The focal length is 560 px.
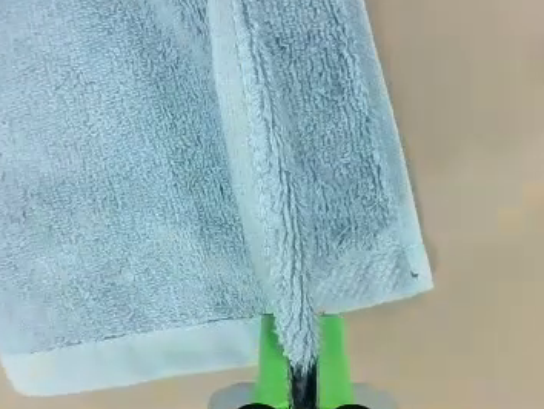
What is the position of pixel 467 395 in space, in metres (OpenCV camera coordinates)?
(0.075, 0.074, 0.197)

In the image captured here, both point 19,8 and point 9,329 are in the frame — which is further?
point 9,329

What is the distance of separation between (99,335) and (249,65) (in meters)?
0.111

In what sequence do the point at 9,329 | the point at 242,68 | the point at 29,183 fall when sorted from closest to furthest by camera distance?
the point at 242,68 → the point at 29,183 → the point at 9,329

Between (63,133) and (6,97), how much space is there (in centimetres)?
2.4

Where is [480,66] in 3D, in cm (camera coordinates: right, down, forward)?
(6.4, -4.2, 16.0)

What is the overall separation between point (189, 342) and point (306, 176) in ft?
0.239

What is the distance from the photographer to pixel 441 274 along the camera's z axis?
0.182 meters

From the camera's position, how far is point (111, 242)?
18.0cm

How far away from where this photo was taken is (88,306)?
0.190m

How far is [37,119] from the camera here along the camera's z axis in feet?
0.555

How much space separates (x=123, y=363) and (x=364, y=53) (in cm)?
13.7

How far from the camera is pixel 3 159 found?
175mm

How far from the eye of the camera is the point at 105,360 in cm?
19.6

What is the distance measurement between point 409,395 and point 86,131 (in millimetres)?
150

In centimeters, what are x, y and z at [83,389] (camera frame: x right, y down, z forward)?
(-7.5, 7.3, 20.4)

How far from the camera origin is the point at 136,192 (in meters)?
0.173

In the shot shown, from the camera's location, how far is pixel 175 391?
0.196 m

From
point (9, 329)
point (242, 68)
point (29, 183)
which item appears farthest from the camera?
point (9, 329)

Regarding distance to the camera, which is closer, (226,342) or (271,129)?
(271,129)

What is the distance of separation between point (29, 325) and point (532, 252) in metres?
0.186

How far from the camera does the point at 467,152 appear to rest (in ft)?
0.553

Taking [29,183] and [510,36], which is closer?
[510,36]
